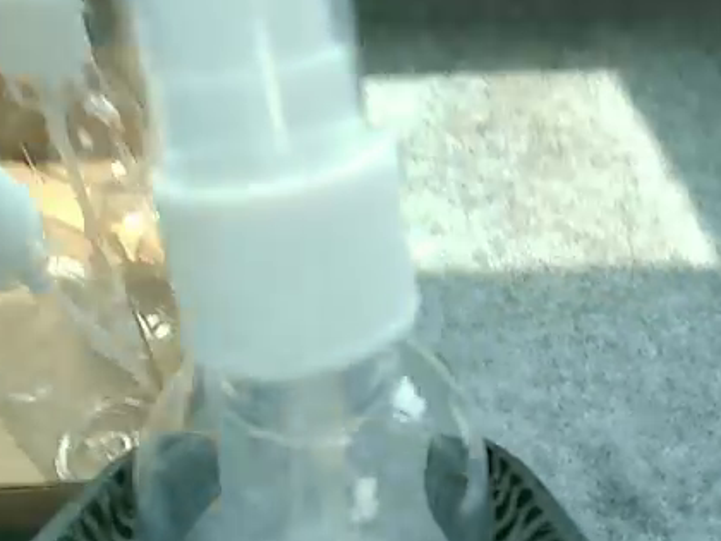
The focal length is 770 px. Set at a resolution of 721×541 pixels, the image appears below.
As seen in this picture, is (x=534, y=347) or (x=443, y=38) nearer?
(x=534, y=347)

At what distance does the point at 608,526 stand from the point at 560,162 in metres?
0.146

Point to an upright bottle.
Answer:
(299, 449)

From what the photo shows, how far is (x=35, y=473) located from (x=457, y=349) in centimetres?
14.1

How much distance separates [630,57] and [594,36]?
0.063 feet

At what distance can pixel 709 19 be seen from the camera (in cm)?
36.7

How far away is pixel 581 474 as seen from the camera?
24.4 cm

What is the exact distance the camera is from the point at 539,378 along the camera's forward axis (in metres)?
0.262

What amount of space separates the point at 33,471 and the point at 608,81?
0.274 m

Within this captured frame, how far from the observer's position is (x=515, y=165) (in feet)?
1.029

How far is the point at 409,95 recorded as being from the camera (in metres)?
0.333

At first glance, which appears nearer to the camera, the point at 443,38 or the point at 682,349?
the point at 682,349

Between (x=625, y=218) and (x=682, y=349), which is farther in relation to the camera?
(x=625, y=218)

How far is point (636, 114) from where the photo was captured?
0.332 m

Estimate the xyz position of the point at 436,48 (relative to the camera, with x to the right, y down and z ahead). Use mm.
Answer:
(34, -99, 349)

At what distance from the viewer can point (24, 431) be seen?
0.241m

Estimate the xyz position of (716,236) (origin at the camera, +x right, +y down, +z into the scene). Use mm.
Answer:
(136, -13, 298)

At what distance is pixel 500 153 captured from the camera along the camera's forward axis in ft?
1.039
